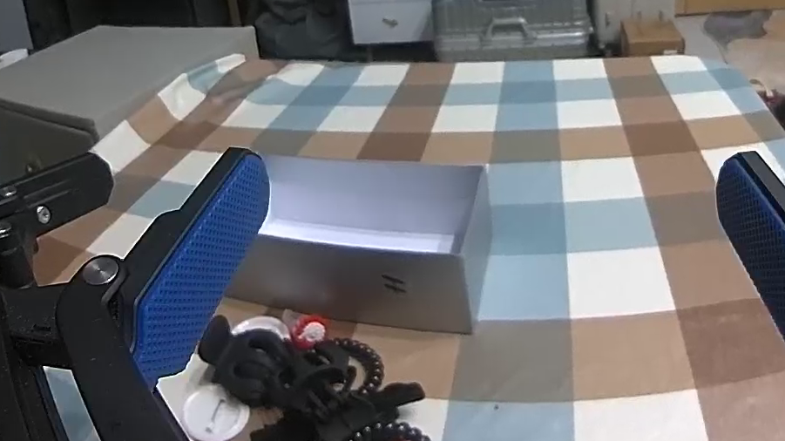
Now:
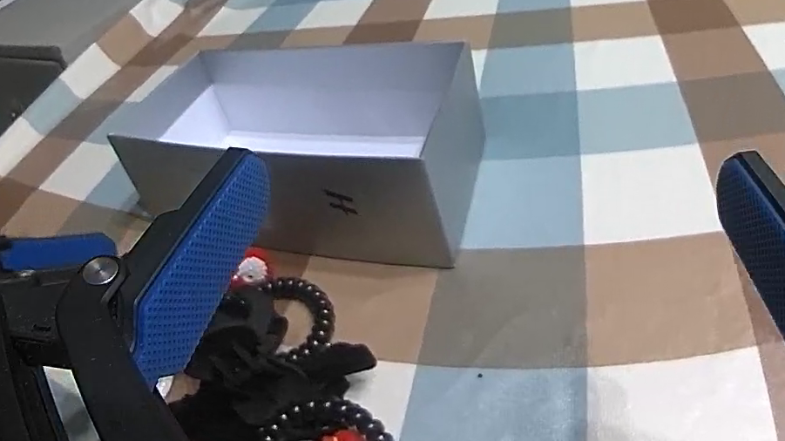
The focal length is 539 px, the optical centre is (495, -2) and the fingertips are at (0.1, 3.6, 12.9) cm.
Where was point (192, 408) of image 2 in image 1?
[275, 432]
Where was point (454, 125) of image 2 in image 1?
[475, 229]
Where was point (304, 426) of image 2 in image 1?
out of view
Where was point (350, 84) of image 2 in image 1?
[385, 192]
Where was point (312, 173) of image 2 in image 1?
[372, 262]
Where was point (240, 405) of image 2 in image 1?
[322, 428]
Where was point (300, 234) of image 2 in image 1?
[348, 306]
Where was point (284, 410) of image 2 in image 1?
[357, 430]
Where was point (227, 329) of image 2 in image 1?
[321, 372]
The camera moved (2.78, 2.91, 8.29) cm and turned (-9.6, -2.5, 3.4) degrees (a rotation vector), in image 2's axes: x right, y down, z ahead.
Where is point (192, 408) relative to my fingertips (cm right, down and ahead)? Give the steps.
Match in image 1: (275, 432)
Lens distortion: too large to triangulate
Depth by eye ≈ 13.2 cm
Right of the camera ≈ -11.3 cm
Down from the camera ≈ 15.3 cm
From the fingertips = (right, down, depth) − fingertips = (-11.3, 15.3, 13.2) − (0.1, 3.6, 12.9) = (-11.4, 11.7, 0.3) cm
Would closing now pinch that exact spot? no
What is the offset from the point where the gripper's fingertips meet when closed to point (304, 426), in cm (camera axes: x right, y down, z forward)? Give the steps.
Match in image 1: out of view, so can't triangulate
Depth by eye ≈ 13.2 cm
Right of the camera ≈ -6.6 cm
Down from the camera ≈ 14.7 cm
From the fingertips = (right, down, depth) − fingertips = (-6.6, 14.7, 13.2) − (0.1, 3.6, 12.9) = (-6.7, 11.1, 0.3) cm
Would closing now pinch that exact spot? no
